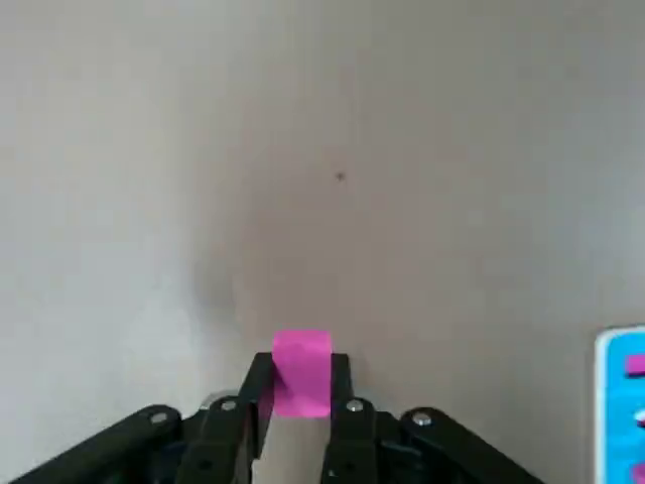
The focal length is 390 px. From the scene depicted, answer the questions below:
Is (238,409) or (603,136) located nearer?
(238,409)

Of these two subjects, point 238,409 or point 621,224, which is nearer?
point 238,409

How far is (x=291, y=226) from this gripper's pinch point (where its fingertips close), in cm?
8.0

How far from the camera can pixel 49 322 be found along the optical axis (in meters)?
0.21

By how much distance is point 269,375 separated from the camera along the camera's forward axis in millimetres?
139

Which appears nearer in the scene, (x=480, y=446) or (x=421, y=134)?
(x=480, y=446)

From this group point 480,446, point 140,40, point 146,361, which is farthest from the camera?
point 146,361

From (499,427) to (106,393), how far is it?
22.8 centimetres

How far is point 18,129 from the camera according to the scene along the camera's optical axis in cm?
19.6

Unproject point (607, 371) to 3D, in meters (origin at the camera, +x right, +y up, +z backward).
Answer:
(0.159, -0.070, -0.218)

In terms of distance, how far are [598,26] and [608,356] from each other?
17.3 cm

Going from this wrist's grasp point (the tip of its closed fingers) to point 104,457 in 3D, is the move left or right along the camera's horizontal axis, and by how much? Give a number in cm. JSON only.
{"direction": "left", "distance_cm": 4.2}

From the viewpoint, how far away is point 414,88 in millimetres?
194

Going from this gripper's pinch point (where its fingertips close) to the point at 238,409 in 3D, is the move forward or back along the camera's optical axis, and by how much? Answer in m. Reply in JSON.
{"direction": "back", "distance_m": 0.048}

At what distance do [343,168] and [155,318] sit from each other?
129 mm

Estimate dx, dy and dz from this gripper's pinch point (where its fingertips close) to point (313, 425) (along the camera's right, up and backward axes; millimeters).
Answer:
(2, -52, -69)

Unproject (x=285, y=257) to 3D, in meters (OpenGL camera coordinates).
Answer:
(-0.020, -0.005, -0.208)

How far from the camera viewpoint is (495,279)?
21.2cm

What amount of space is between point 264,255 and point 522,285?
0.14 m

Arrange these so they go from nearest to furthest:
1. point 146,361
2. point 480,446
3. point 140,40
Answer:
point 480,446 < point 140,40 < point 146,361

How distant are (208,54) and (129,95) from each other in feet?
0.15

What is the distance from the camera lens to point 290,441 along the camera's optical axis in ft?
0.74

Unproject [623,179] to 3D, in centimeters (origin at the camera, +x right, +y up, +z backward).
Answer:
(15.7, 3.5, -20.3)

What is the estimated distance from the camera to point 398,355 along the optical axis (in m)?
0.22

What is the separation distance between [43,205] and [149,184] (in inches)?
2.26

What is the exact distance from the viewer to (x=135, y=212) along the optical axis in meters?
0.20

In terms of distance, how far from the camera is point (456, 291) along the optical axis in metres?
0.21
